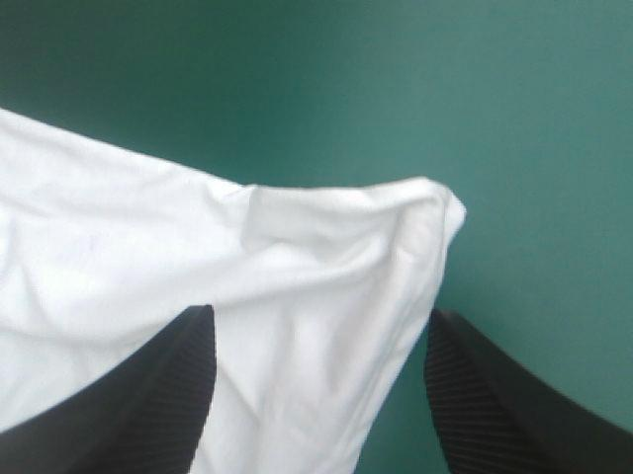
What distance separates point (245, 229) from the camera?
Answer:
about 23.2 centimeters
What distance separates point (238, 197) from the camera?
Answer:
about 23.5 centimeters
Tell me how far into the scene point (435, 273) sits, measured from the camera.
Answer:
about 20.9 centimeters
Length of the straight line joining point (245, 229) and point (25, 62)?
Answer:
about 15.3 centimeters
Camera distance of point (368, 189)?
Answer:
about 22.2 centimeters
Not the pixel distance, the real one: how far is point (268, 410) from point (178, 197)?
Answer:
about 10.9 centimeters
